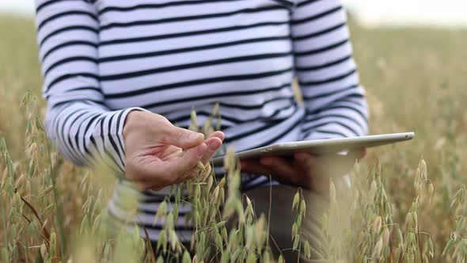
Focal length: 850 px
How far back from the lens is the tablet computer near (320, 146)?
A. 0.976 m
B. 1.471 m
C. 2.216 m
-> A
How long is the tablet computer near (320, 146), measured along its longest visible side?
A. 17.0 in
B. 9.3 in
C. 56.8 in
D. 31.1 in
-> B
